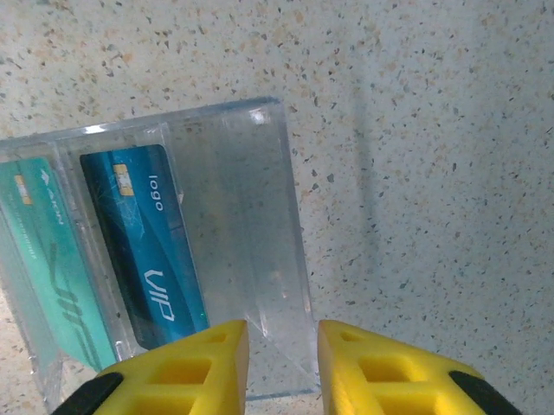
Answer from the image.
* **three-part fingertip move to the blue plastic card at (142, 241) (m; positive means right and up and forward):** (-0.048, 0.012, 0.030)
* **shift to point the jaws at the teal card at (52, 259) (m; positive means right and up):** (-0.084, 0.002)
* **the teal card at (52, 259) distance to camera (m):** 0.123
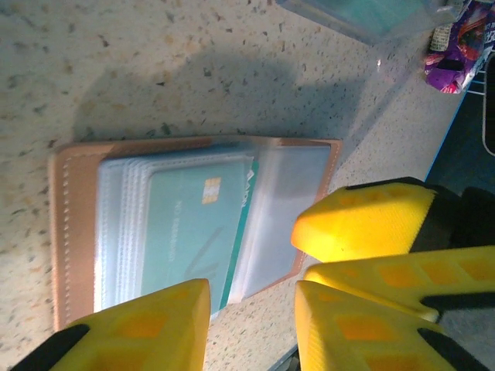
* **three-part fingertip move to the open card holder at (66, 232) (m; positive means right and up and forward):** (-0.056, 0.019, 0.005)
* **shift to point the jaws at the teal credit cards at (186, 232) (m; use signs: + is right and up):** (-0.026, 0.003)
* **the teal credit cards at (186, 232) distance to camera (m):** 0.118
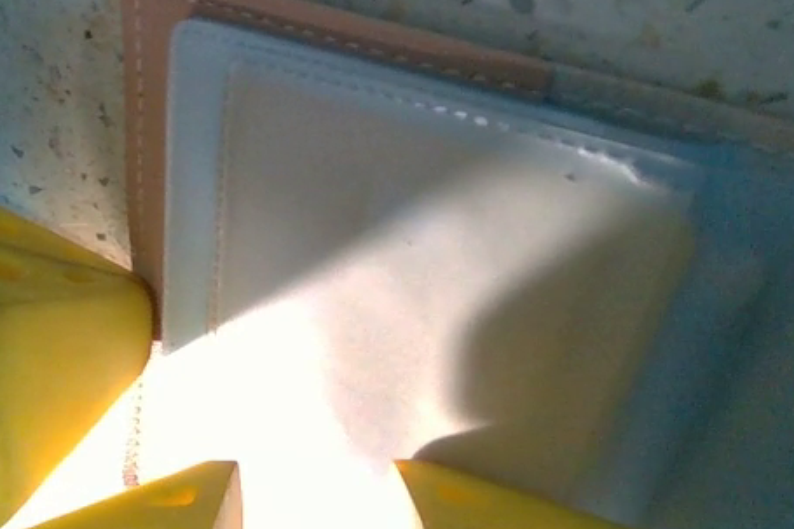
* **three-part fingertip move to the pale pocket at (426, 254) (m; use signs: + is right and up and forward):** (0.012, 0.036, 0.001)
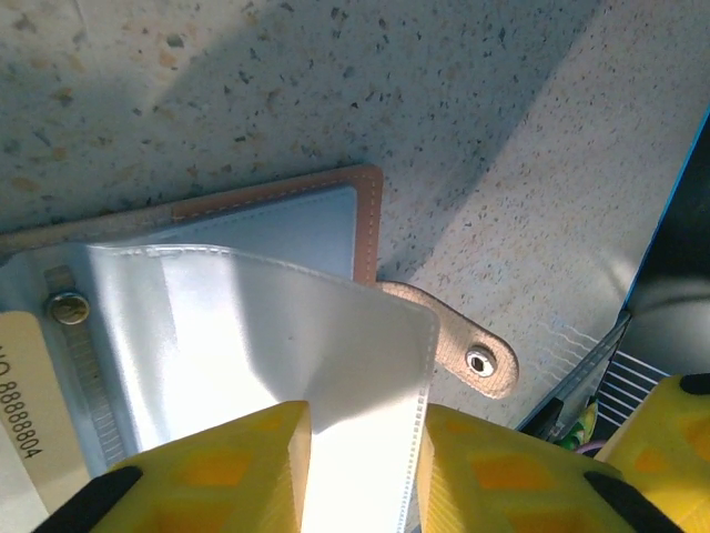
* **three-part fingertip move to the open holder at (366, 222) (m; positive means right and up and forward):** (0.001, 0.026, 0.054)
